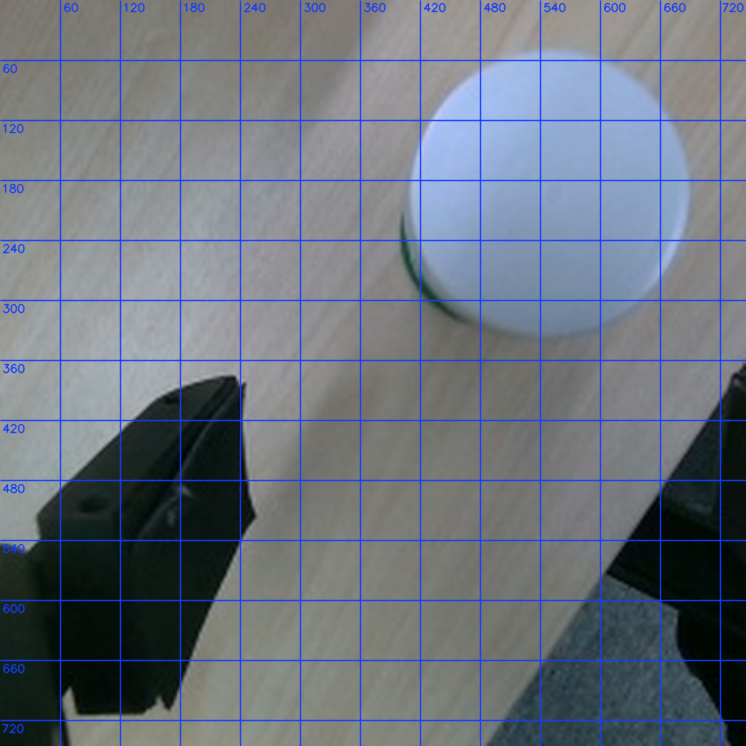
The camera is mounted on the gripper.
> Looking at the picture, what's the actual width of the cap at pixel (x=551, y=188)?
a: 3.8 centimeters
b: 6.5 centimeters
a
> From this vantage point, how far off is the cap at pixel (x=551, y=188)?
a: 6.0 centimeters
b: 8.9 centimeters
b
